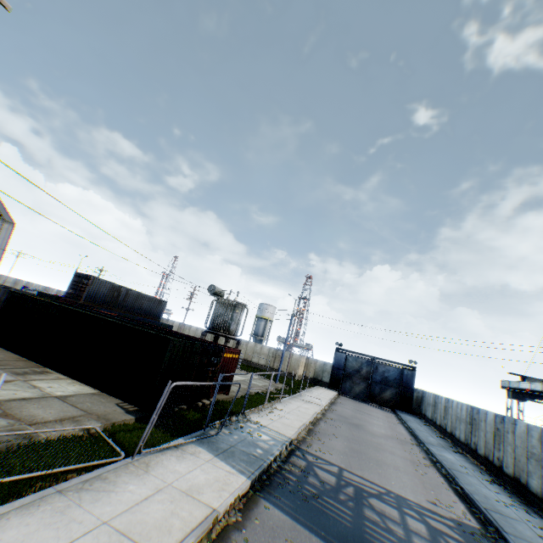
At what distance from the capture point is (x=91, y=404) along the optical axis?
34.0ft

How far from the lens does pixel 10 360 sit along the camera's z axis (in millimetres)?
13117

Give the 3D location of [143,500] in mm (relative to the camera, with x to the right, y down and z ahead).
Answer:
(-2767, 4954, 5883)

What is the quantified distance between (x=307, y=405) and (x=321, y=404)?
3.06m

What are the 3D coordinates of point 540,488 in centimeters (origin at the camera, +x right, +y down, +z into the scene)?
(1186, 958, 1199)

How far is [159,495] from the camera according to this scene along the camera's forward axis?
6.16m

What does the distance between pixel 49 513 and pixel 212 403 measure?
640 centimetres

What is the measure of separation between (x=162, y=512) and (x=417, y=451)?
17951 millimetres

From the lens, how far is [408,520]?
27.8 ft

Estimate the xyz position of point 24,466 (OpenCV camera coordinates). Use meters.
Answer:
(-5.52, 4.35, 6.06)

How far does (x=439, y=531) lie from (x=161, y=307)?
36495 millimetres

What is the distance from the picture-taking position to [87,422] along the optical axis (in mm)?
8828

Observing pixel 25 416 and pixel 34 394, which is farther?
pixel 34 394

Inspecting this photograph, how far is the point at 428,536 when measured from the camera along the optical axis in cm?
786

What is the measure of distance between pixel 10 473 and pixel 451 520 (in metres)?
12.9

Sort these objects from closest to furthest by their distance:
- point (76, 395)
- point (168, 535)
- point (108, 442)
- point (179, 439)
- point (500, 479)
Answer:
point (168, 535)
point (108, 442)
point (179, 439)
point (76, 395)
point (500, 479)

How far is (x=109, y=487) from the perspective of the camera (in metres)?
6.00

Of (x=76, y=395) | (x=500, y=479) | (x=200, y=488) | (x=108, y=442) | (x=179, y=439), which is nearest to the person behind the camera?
(x=200, y=488)

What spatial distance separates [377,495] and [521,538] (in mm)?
4511

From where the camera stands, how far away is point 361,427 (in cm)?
2045

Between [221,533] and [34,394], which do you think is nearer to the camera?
[221,533]

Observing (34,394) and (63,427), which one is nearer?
(63,427)

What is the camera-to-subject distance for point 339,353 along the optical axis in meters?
41.2
